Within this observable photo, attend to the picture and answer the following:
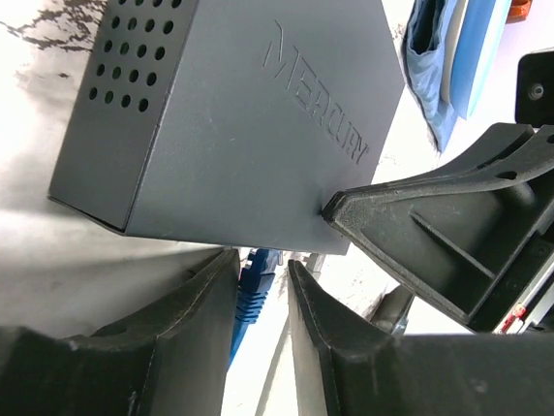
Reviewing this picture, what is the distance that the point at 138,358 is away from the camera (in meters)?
0.059

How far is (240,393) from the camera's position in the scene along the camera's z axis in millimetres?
201

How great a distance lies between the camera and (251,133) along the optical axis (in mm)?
94

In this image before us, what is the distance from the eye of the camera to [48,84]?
7.3cm

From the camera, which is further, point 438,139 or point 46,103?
point 438,139

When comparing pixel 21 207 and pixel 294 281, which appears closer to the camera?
pixel 21 207

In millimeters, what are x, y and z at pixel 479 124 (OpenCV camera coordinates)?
(337, -138, 636)

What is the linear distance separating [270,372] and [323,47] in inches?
7.58

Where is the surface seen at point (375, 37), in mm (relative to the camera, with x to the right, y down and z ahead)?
(38, -65, 148)

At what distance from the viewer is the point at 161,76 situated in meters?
0.069

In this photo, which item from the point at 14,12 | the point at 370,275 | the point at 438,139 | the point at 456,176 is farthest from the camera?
the point at 438,139

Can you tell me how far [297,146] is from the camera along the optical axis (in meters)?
0.118

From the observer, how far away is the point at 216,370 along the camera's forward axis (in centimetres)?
12.6

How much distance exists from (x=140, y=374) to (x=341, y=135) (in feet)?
0.374

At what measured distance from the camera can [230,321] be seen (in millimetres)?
140

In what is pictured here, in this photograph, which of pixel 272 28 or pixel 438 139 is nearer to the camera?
pixel 272 28

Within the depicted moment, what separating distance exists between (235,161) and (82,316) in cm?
5.6

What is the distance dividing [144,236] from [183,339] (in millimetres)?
28

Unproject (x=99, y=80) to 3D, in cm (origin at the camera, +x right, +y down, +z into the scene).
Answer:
(-3.6, -2.5, 7.6)

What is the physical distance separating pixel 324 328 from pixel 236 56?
0.199 ft

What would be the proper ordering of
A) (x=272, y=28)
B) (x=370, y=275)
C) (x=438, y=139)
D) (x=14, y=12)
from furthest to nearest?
1. (x=438, y=139)
2. (x=370, y=275)
3. (x=272, y=28)
4. (x=14, y=12)

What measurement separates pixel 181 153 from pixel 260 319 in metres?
0.139

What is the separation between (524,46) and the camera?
0.614 meters
